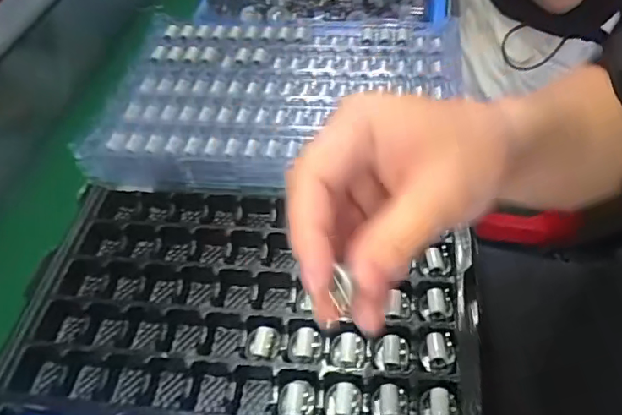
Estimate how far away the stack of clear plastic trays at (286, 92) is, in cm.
52.7
